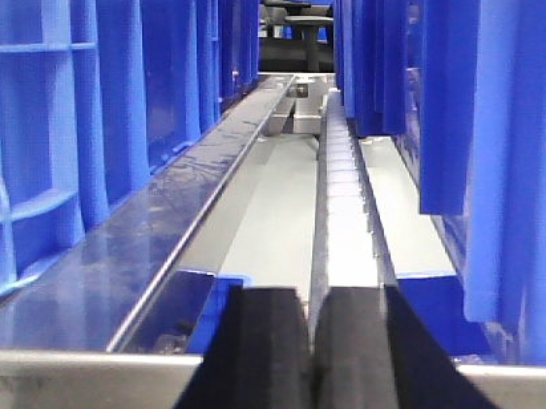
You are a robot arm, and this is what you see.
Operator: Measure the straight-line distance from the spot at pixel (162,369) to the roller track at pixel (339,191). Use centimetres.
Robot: 25.3
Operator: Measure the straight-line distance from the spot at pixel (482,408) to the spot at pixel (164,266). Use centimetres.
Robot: 18.1
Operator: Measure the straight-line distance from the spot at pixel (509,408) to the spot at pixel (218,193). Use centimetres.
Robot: 21.1
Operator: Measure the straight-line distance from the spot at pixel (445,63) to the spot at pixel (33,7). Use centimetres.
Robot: 16.3
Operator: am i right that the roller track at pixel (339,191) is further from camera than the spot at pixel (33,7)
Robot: yes
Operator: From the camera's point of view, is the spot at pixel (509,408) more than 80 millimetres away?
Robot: yes
